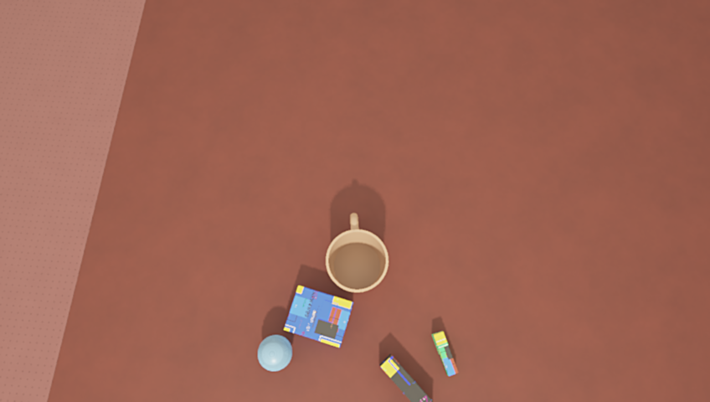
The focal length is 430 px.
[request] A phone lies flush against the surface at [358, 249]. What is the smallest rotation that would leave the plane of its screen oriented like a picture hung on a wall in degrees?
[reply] 90
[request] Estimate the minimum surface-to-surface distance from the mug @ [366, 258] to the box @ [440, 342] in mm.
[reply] 97
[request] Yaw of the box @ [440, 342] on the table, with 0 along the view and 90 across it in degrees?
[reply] 18
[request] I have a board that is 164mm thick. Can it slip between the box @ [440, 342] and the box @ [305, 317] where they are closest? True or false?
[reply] False.
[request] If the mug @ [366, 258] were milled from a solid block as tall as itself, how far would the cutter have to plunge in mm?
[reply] 60
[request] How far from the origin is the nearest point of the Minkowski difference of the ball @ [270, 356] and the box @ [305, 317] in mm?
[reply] 9
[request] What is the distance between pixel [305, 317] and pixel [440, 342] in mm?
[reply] 176
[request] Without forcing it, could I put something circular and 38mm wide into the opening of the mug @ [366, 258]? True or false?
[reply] True.
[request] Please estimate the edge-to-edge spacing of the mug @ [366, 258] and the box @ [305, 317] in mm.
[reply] 12
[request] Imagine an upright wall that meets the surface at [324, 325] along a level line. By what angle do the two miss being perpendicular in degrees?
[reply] 0
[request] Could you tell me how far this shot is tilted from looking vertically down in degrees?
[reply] 16
